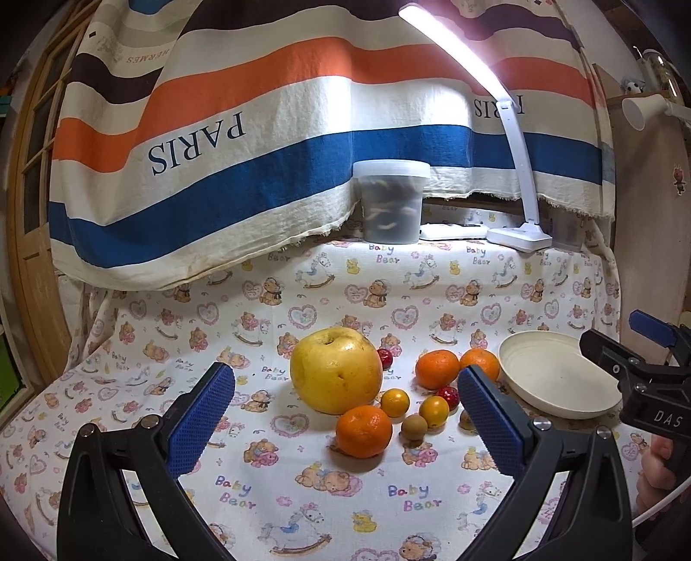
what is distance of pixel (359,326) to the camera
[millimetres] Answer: 341
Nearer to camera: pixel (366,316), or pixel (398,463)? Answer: pixel (398,463)
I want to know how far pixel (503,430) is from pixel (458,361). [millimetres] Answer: 218
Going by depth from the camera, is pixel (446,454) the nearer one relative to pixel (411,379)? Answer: Yes.
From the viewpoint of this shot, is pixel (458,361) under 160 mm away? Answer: No.
